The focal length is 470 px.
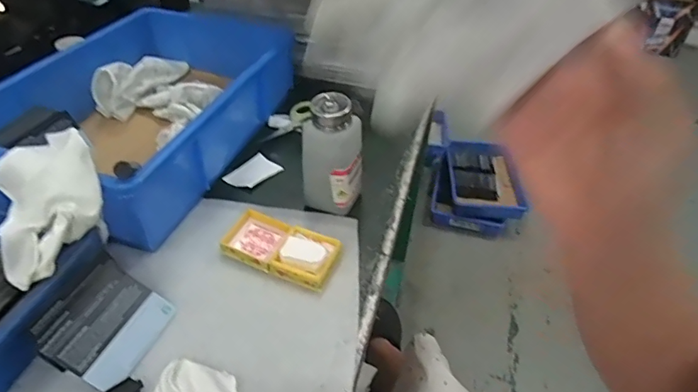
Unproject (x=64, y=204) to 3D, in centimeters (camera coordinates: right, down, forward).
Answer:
(-22.3, 0.7, 36.7)

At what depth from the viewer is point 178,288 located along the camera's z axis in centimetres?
43.4

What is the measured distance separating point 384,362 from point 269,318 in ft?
1.787

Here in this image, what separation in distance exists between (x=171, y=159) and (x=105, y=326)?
0.527 ft

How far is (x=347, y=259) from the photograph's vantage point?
18.22 inches

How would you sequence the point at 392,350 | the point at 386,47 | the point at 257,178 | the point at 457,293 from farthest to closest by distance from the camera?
1. the point at 457,293
2. the point at 392,350
3. the point at 257,178
4. the point at 386,47

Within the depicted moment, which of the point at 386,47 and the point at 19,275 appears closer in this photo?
the point at 386,47

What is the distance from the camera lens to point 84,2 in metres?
0.682

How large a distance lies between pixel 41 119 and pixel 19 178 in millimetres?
157

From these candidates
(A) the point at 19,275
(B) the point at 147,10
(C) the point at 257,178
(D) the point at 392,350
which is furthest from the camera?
(D) the point at 392,350

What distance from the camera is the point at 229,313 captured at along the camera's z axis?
0.413 meters

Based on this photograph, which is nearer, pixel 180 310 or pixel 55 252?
pixel 55 252

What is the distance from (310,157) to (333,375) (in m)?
0.211

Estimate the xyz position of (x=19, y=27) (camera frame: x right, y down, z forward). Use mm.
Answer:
(-454, -232, 643)

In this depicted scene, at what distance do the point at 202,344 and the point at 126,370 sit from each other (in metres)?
0.059

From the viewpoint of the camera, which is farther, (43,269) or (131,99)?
(131,99)

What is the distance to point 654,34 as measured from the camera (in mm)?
2359

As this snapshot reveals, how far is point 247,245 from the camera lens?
0.466 m

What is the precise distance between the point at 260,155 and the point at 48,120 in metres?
0.237

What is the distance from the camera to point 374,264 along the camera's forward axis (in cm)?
46.7

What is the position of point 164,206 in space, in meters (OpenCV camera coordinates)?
(-0.177, 0.011, 0.450)

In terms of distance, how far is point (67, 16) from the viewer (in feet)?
2.197

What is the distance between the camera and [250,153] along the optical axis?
58.5 cm
